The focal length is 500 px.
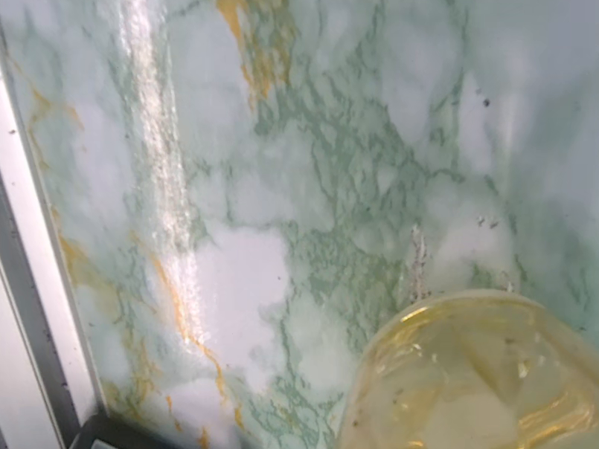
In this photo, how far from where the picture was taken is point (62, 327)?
156 mm

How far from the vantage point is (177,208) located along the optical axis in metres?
0.141

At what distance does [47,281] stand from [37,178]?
3.0 centimetres

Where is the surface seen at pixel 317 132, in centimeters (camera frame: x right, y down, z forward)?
(0.5, -2.1, 13.2)

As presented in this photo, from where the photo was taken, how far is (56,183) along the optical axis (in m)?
0.140

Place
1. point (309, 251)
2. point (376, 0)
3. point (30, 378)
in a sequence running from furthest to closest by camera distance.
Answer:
point (30, 378) → point (309, 251) → point (376, 0)

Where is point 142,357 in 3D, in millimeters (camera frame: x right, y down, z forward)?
(-50, 41, 158)

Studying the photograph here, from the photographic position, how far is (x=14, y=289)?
0.152m

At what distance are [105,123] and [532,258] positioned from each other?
0.396 ft

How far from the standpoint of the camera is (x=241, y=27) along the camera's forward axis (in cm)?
12.5

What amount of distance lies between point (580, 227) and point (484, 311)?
0.107 ft

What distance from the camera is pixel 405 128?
0.428 ft

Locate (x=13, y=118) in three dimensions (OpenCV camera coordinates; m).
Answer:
(-0.075, -0.025, 0.135)

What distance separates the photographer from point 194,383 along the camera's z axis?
160mm

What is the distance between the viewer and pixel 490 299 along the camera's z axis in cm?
14.5

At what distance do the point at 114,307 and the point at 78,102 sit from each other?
0.057 meters

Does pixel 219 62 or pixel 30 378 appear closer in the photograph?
pixel 219 62

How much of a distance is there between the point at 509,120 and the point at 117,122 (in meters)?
0.099

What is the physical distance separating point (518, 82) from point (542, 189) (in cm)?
2.8

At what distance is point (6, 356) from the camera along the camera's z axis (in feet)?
0.527

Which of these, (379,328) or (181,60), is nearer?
(181,60)

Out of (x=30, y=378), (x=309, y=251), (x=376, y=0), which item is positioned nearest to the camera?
(x=376, y=0)

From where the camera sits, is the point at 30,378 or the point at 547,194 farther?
the point at 30,378
